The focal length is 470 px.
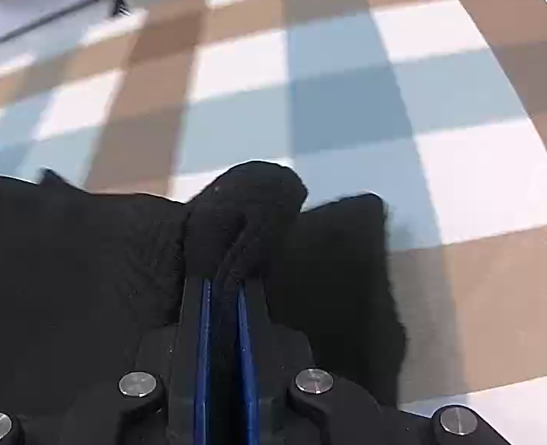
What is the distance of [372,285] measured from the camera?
173 millimetres

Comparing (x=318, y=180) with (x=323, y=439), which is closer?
(x=323, y=439)

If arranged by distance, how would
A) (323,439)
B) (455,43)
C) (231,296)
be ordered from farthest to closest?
1. (455,43)
2. (231,296)
3. (323,439)

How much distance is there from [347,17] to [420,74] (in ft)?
0.291

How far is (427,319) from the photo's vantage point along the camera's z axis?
171 mm

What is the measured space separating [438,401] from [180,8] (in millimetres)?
377

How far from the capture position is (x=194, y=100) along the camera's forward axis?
29.2cm

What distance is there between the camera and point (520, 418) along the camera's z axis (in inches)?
5.44

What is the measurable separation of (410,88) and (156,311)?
17.8 cm

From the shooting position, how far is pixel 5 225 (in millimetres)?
235

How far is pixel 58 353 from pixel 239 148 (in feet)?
0.465

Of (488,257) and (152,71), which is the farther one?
(152,71)

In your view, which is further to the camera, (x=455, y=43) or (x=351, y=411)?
(x=455, y=43)

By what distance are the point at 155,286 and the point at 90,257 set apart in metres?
0.041

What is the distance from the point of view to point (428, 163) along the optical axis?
21.4 cm

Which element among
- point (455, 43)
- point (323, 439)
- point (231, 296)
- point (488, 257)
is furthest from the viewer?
point (455, 43)

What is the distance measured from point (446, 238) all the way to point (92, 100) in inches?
10.72

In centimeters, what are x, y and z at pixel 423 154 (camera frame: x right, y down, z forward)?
(7.3, -3.2, 21.8)

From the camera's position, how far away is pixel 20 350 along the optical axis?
192 mm

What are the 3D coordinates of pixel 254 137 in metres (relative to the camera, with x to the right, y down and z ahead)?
(-0.010, -0.047, 0.255)

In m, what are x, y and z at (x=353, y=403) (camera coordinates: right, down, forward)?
(0.015, 0.032, 0.077)

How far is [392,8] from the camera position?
0.302 m

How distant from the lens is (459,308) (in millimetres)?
170
